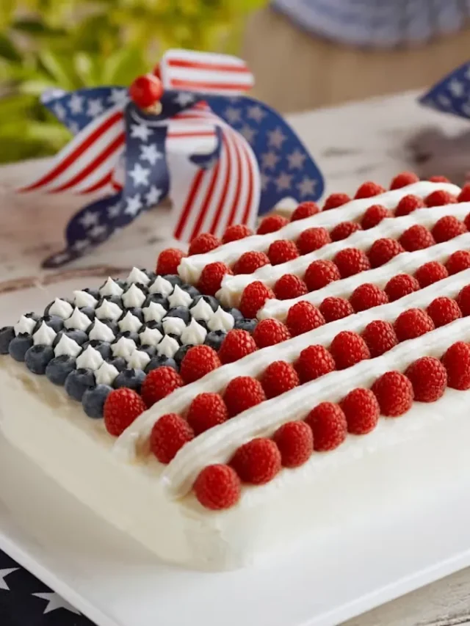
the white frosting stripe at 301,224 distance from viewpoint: 85.8 cm.
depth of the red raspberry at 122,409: 71.3 cm.
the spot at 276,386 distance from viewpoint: 72.3 cm.
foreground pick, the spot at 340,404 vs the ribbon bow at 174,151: The spot at 340,404.
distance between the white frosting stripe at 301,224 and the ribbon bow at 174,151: 15.4 cm.
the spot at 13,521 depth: 72.9 cm.
